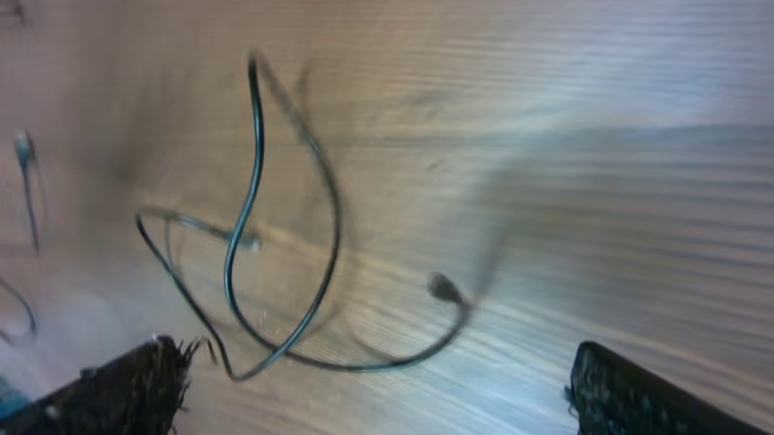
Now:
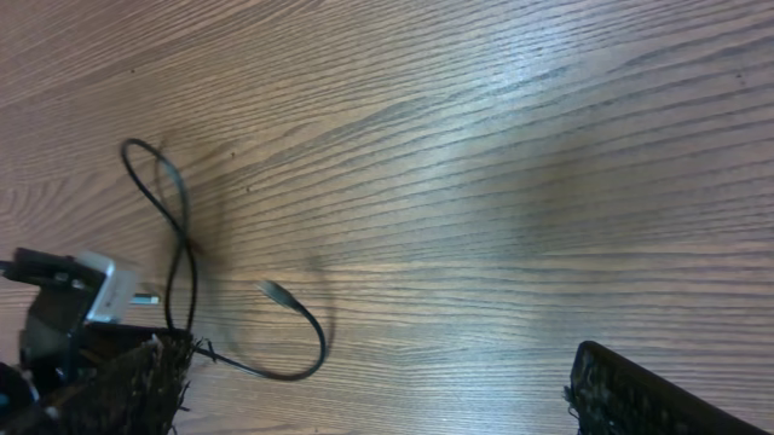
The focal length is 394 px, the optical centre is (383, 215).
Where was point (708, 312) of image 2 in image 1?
out of view
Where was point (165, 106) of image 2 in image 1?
[359, 24]
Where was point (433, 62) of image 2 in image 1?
out of view
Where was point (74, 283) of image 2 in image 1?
moved
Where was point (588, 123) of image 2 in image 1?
out of view
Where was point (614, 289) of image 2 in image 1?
out of view
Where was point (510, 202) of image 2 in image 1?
out of view
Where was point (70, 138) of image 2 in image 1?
[218, 28]
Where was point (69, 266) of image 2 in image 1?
moved
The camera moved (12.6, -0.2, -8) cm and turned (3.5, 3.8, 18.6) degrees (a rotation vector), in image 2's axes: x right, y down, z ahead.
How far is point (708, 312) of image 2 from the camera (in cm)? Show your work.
Match in image 1: out of view, so can't triangulate
Estimated depth ≈ 24.4 cm
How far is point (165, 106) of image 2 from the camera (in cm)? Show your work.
Match in image 1: (359, 24)
Lens distortion: small
Corrected for the turn = (359, 24) rotated by (-3.5, -3.8, -18.6) degrees = (279, 72)
Shift in x = 279 - 165 = 114 px
Pixels from centre = 279 - 383 = -104 px
Depth = (focal length × move right - pixels from centre × move ahead) / shift = (394 × 12.6 - (-104) × (-8)) / 114 = (4964.4 - 832) / 114 = 4132.4 / 114 = 36.2 cm
